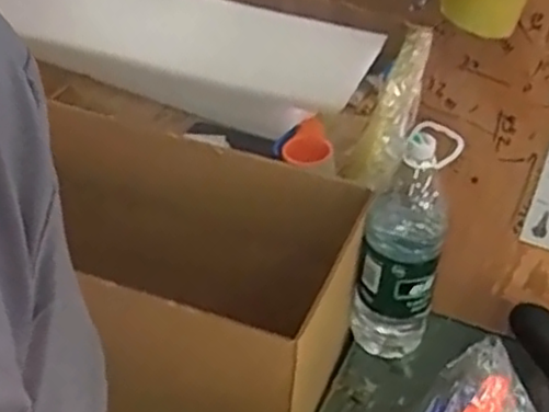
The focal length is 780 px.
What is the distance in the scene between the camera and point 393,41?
1381mm

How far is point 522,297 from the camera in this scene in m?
1.023

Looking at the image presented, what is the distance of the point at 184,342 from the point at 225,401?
0.084 metres

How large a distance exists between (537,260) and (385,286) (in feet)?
0.652

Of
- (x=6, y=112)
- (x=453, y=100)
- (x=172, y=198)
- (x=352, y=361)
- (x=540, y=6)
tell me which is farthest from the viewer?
(x=172, y=198)

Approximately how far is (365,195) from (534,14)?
0.289 metres

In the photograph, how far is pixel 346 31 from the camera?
1.278m

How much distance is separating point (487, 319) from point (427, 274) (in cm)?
17.0

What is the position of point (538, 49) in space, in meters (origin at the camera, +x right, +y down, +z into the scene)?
(0.286, -0.169, 0.843)

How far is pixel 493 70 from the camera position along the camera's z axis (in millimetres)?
888

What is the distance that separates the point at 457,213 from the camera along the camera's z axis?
1.032 m

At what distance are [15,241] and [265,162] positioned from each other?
79.9 cm

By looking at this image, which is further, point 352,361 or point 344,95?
point 344,95

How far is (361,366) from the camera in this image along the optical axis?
3.406 ft

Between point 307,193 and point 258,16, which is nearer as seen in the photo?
point 307,193

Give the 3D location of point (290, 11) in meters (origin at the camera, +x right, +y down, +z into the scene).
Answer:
(0.029, -0.342, 1.379)

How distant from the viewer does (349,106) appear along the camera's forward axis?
1358 millimetres

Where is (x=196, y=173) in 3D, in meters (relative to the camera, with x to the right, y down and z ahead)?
(-0.113, -0.047, 1.142)

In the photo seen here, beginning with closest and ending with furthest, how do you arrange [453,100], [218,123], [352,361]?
1. [453,100]
2. [352,361]
3. [218,123]

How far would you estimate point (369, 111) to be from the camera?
1.330m

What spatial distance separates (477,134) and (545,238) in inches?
6.15

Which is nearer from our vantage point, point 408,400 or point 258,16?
point 408,400

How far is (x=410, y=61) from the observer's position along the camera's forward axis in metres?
1.291
